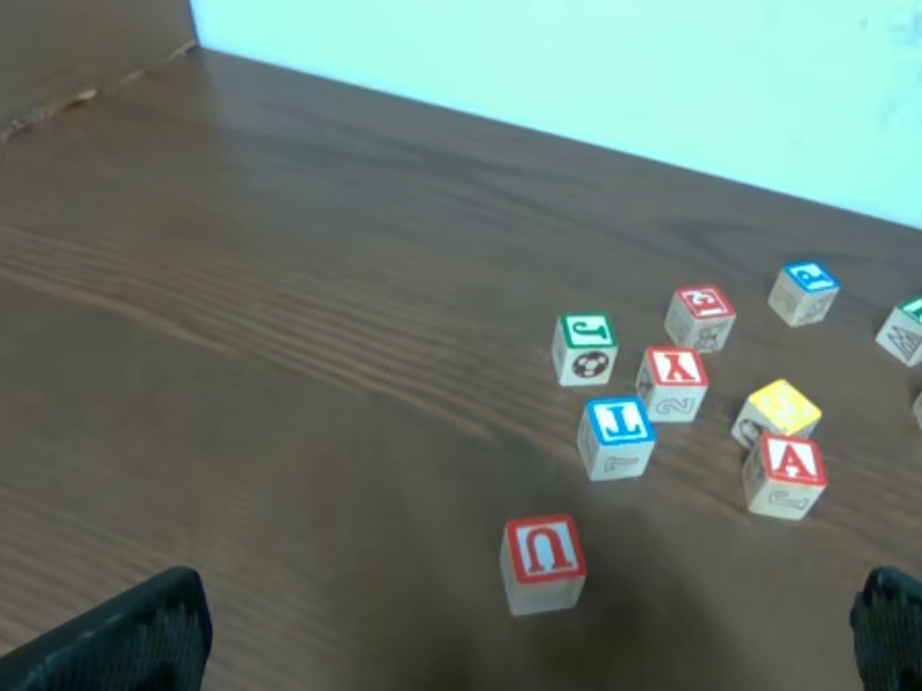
Query: How far do I shift left or right to line up with the blue-lettered wooden cube at x=803, y=293?
1) right: 18.0 cm 2) left: 18.0 cm
Result: 1)
Query: How far does the arm still need to advance before the fingertips are even with the blue-lettered wooden cube at x=803, y=293?
1) 17.6 cm 2) 34.2 cm
Result: 2)
